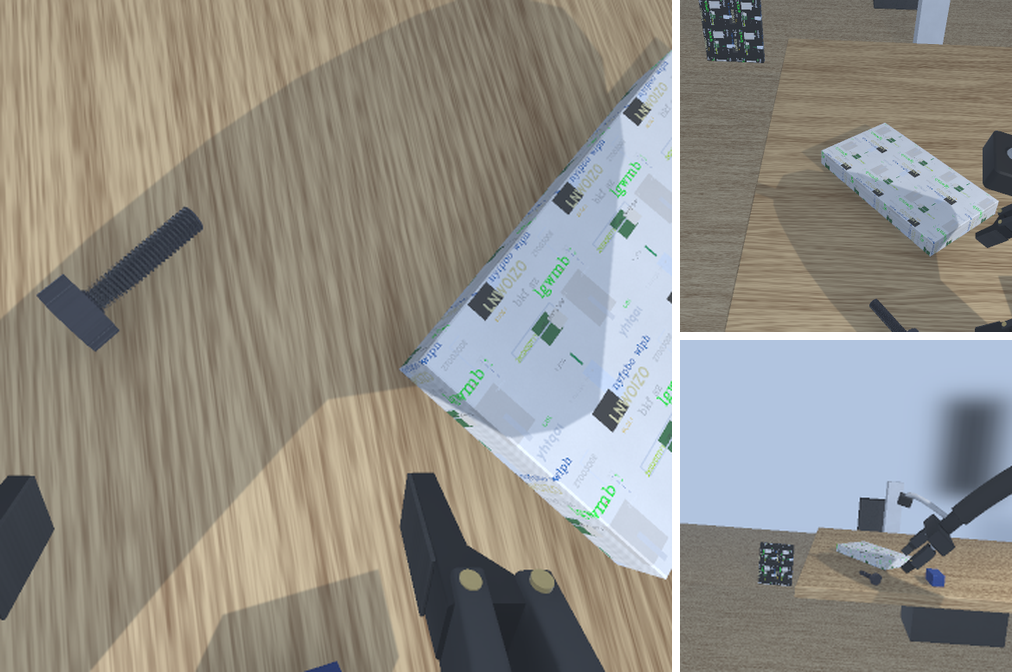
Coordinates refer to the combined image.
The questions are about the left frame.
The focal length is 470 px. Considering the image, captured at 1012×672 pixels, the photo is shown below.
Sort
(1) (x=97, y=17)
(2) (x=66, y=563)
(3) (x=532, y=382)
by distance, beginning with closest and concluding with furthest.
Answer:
(2) (x=66, y=563), (3) (x=532, y=382), (1) (x=97, y=17)

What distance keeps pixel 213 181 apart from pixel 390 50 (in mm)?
121

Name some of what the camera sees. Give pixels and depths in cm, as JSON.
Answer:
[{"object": "box", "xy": [617, 323], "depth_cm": 20.7}, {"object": "bolt", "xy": [117, 281], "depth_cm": 17.1}]

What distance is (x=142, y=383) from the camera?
18.3 centimetres

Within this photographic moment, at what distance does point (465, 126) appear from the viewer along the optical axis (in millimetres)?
246

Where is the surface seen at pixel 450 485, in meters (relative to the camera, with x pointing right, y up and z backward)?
(0.047, -0.063, -0.201)

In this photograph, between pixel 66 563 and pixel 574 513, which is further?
pixel 574 513

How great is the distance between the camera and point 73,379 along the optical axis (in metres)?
0.178

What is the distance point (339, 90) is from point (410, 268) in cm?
9.8

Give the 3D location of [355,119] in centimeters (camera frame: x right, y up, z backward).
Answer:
(0.9, 10.7, -23.3)

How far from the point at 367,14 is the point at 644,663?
326mm

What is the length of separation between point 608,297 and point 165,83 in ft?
0.724

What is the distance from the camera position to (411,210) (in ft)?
0.747

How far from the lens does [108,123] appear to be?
205 mm

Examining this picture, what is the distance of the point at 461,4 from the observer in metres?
0.264

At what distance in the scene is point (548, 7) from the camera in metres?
0.277

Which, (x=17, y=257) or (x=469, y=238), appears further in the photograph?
(x=469, y=238)

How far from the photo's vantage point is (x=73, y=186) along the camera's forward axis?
195 mm
